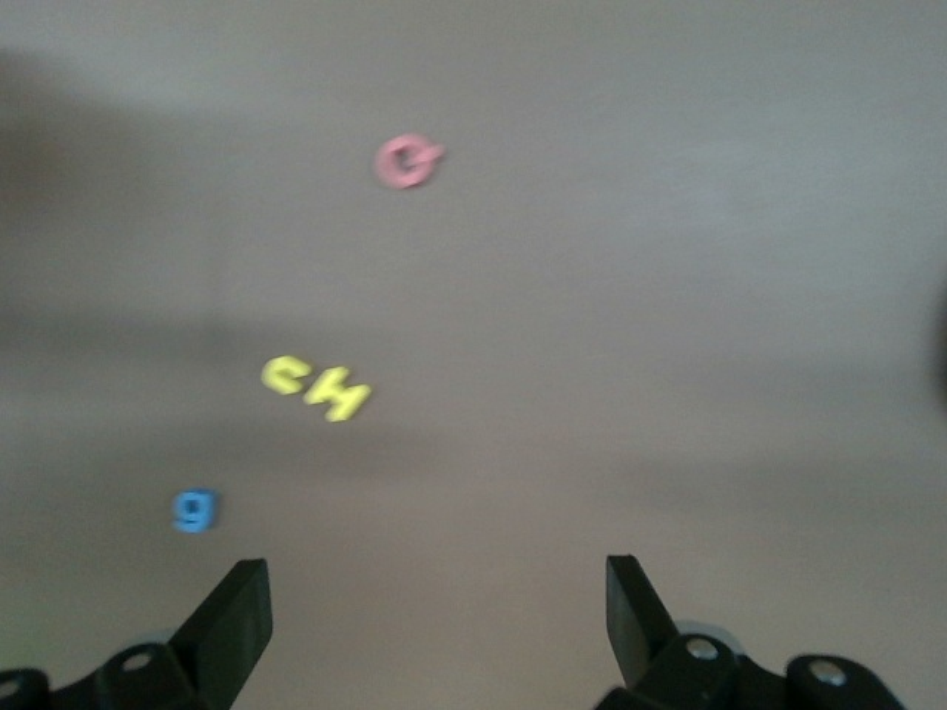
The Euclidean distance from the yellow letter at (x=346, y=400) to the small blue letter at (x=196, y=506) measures 6 inches.
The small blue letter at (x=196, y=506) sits 17 inches from the camera.
